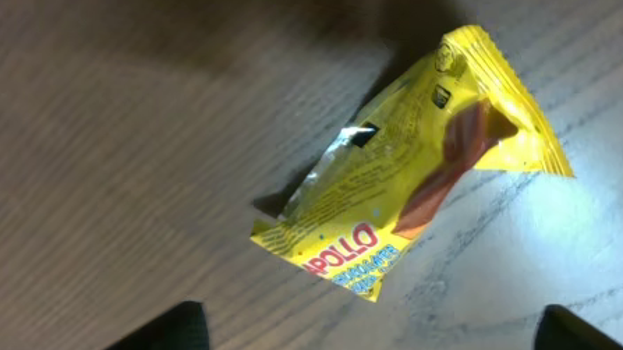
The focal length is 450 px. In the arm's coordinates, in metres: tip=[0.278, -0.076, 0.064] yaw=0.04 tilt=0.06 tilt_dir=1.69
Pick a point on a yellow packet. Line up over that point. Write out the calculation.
Yellow packet: pixel (453, 119)
Where the gripper would land: (366, 225)
Offset right in the picture ≈ 0.023 m
Offset up in the picture ≈ 0.033 m
Picture right, in the arm's axes = (cos(yaw), sin(yaw)) = (cos(0.04), sin(0.04)) = (0.999, 0.040)
Picture up, in the arm's axes = (-sin(yaw), cos(yaw)) = (-0.040, 0.999)
Move = offset right × picture right + offset up × picture up = 0.023 × (0.999, 0.040) + 0.033 × (-0.040, 0.999) = (0.022, 0.034) m
New position = tip + move = (0.278, -0.076) + (0.022, 0.034) = (0.300, -0.042) m
Length of the move = √(0.022² + 0.034²) = 0.040 m
Already lined up (within 0.02 m)? 0.040 ≥ 0.02, so no
